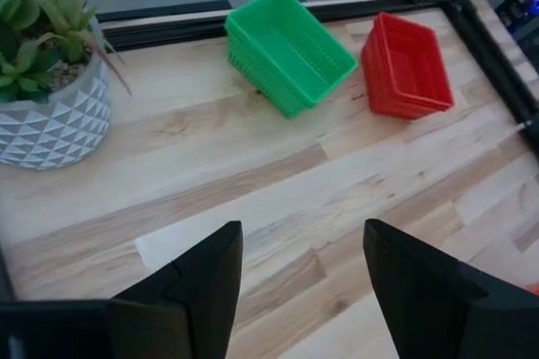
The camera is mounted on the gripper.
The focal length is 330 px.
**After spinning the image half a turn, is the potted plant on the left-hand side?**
no

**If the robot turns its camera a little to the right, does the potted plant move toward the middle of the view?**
no

